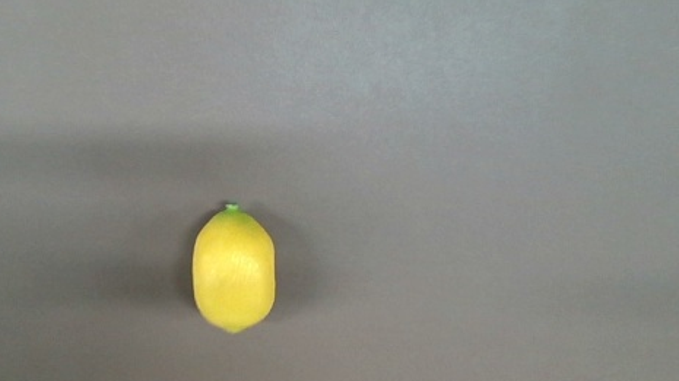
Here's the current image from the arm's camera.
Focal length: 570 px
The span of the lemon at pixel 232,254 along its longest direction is 9.3 cm.
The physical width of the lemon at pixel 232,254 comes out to 5.6 cm.
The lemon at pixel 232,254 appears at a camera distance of 38.4 cm.
